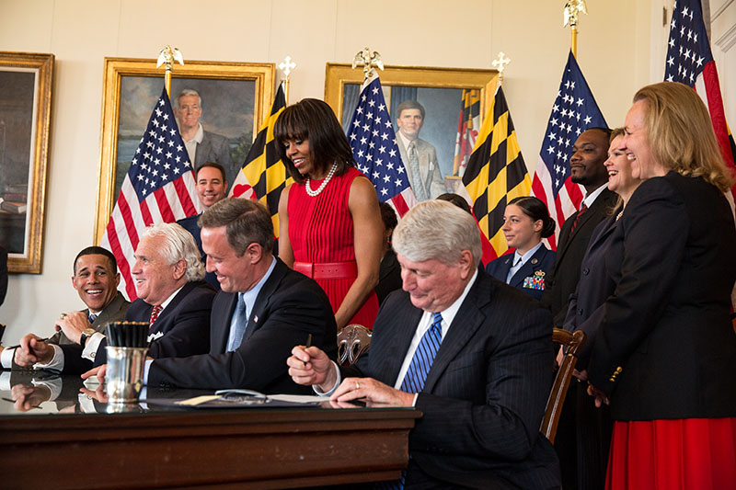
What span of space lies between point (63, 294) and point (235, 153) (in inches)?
78.3

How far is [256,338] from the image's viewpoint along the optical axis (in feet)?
8.24

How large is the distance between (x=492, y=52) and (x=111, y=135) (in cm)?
353

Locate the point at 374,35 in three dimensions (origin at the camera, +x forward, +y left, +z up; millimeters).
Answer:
(7238, -63, 1913)

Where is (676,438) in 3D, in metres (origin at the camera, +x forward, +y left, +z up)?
(2.62, -1.02, -0.64)

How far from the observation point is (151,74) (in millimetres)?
7238

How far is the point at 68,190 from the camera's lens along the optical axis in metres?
7.19

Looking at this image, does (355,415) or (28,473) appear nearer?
(28,473)

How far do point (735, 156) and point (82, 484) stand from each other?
3.65 meters

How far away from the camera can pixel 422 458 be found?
78.1 inches

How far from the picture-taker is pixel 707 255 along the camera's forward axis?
8.85ft

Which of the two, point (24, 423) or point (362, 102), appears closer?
point (24, 423)

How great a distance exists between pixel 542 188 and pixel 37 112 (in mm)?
4520

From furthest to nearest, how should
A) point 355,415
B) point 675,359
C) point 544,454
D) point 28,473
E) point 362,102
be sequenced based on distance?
point 362,102 → point 675,359 → point 544,454 → point 355,415 → point 28,473

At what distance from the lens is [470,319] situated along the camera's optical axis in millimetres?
2125

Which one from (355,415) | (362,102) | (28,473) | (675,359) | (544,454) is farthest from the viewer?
(362,102)

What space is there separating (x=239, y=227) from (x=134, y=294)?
399cm

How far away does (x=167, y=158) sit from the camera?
22.3ft

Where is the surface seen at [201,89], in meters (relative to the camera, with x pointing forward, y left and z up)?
(7.24, 1.52, 1.42)

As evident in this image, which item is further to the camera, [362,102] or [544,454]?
[362,102]

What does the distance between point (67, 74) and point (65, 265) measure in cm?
174

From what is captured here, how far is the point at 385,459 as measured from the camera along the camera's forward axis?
1734 mm

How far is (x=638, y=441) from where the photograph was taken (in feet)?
8.77
